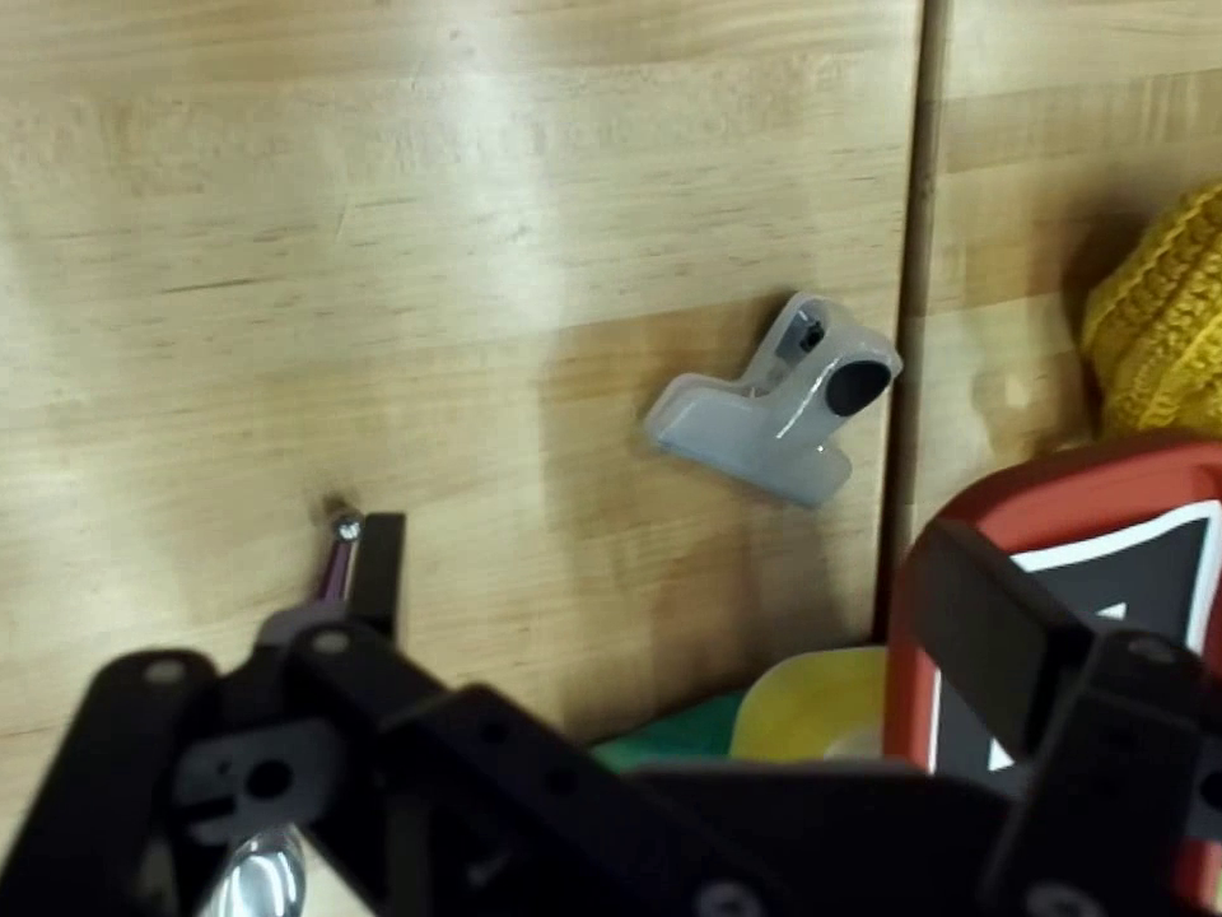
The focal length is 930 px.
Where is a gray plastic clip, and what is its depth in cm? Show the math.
Pixel: (749, 424)
Edge pixels: (733, 475), (819, 298)
Size in pixels = √((819 - 733)² + (475 - 298)²) = 197 px
Actual size ≈ 6.6 cm
Depth = focal length × actual size / size in pixels = 930 × 6.6 / 197 = 31.2 cm
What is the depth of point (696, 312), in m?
0.320
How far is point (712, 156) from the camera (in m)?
0.303
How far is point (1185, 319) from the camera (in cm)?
33.0
